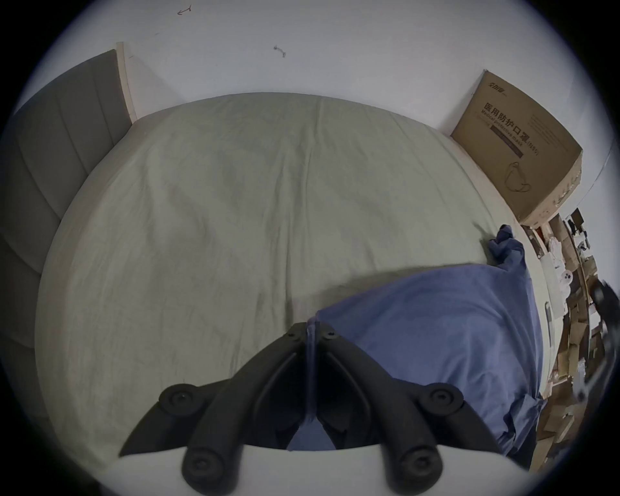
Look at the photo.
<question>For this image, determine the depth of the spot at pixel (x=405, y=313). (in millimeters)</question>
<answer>~163 mm.</answer>
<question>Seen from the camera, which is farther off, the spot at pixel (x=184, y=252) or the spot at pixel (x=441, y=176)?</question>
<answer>The spot at pixel (x=441, y=176).</answer>
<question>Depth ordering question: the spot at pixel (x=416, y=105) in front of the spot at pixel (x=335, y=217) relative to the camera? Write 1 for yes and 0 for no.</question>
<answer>0</answer>
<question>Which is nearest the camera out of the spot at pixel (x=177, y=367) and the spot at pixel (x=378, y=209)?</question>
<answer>The spot at pixel (x=177, y=367).</answer>
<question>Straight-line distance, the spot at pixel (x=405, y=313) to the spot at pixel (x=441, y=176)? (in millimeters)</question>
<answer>~369 mm.</answer>
